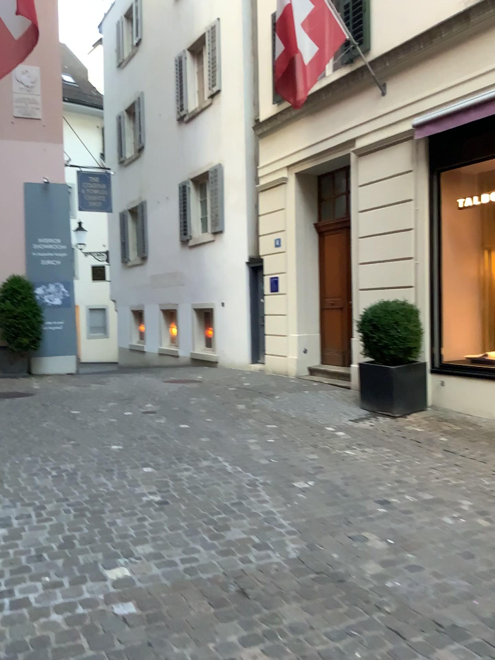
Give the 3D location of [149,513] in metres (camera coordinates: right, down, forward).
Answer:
(-0.60, 1.17, 3.39)

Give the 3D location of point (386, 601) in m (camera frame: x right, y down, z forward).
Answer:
(0.64, 1.27, 2.50)

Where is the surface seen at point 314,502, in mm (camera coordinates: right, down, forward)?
(461, 1218, 3721)

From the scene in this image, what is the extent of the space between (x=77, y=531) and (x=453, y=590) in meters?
1.99

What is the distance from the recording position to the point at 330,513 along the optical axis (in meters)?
3.55

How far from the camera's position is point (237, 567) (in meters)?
2.76

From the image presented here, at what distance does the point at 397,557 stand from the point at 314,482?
48.7 inches

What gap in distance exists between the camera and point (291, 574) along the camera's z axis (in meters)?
2.70

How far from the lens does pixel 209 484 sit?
3.98m

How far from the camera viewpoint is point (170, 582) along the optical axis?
101 inches

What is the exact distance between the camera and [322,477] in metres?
4.29

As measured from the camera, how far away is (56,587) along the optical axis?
8.11 feet

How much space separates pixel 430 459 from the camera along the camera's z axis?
493cm

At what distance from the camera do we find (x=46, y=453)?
4613 mm
